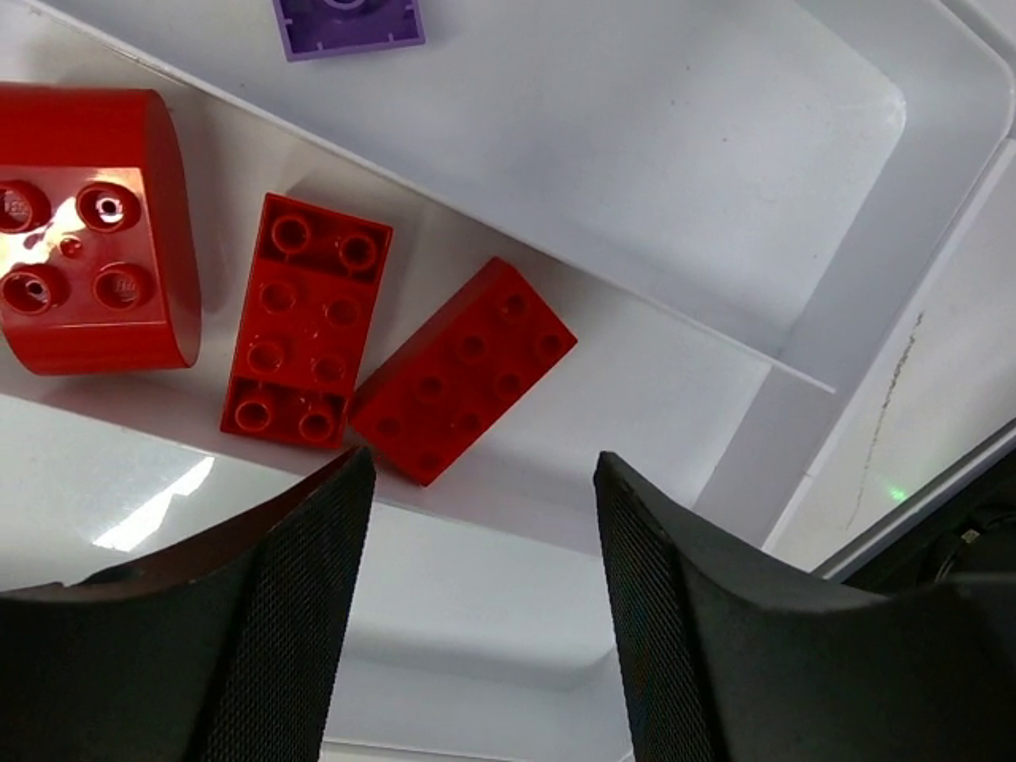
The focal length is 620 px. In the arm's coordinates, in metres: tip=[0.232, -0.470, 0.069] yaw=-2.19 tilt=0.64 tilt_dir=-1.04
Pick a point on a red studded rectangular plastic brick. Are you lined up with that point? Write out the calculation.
Red studded rectangular plastic brick: pixel (496, 340)
Spot straight below the gripper: (457, 419)
Error right in the picture ≈ 0.012 m
Error up in the picture ≈ 0.022 m
Picture right, in the arm's axes = (cos(yaw), sin(yaw)) = (cos(-2.19), sin(-2.19)) = (-0.580, -0.814)
Picture up, in the arm's axes = (-sin(yaw), cos(yaw)) = (0.814, -0.580)
Move = error right × picture right + error up × picture up = 0.012 × (-0.580, -0.814) + 0.022 × (0.814, -0.580) = (0.011, -0.023) m
New position = tip + move = (0.232, -0.470) + (0.011, -0.023) = (0.243, -0.493) m
Distance to move = √(0.011² + (-0.023)²) = 0.025 m
Lined up (within 0.02 m)? 0.025 ≥ 0.02, so no
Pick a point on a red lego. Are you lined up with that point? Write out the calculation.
Red lego: pixel (100, 292)
Spot straight below the gripper: (457, 419)
Error right in the picture ≈ -0.077 m
Error up in the picture ≈ 0.042 m
Picture right, in the arm's axes = (cos(yaw), sin(yaw)) = (cos(-2.19), sin(-2.19)) = (-0.580, -0.814)
Picture up, in the arm's axes = (-sin(yaw), cos(yaw)) = (0.814, -0.580)
Move = error right × picture right + error up × picture up = -0.077 × (-0.580, -0.814) + 0.042 × (0.814, -0.580) = (0.079, 0.038) m
New position = tip + move = (0.232, -0.470) + (0.079, 0.038) = (0.311, -0.432) m
Distance to move = √(0.079² + 0.038²) = 0.088 m
Lined up (within 0.02 m)? 0.088 ≥ 0.02, so no
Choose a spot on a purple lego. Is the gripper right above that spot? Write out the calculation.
Purple lego: pixel (319, 27)
Spot straight below the gripper: (457, 419)
Error right in the picture ≈ -0.030 m
Error up in the picture ≈ 0.097 m
Picture right, in the arm's axes = (cos(yaw), sin(yaw)) = (cos(-2.19), sin(-2.19)) = (-0.580, -0.814)
Picture up, in the arm's axes = (-sin(yaw), cos(yaw)) = (0.814, -0.580)
Move = error right × picture right + error up × picture up = -0.030 × (-0.580, -0.814) + 0.097 × (0.814, -0.580) = (0.096, -0.032) m
New position = tip + move = (0.232, -0.470) + (0.096, -0.032) = (0.328, -0.502) m
Distance to move = √(0.096² + (-0.032)²) = 0.101 m
Lined up (within 0.02 m)? 0.101 ≥ 0.02, so no
